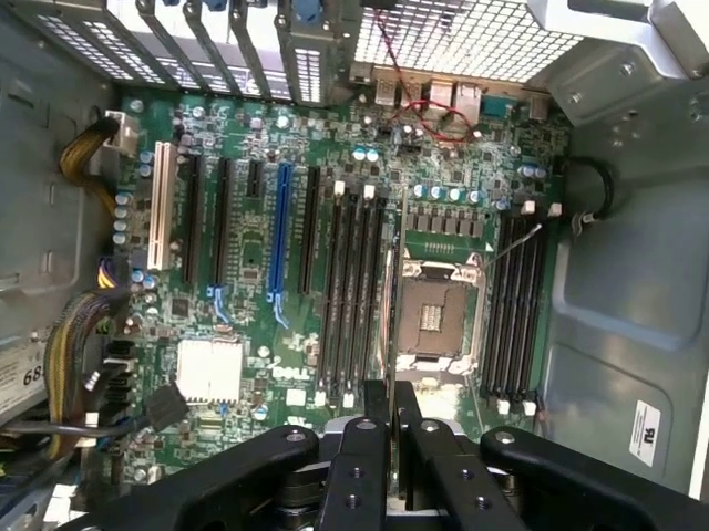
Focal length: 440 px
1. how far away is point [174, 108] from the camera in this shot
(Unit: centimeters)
30.0 centimeters or so.
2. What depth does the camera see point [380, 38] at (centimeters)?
23.7 centimeters.
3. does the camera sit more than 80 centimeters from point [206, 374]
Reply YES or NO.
NO
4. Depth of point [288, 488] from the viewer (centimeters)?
I'd estimate 9.8 centimeters.
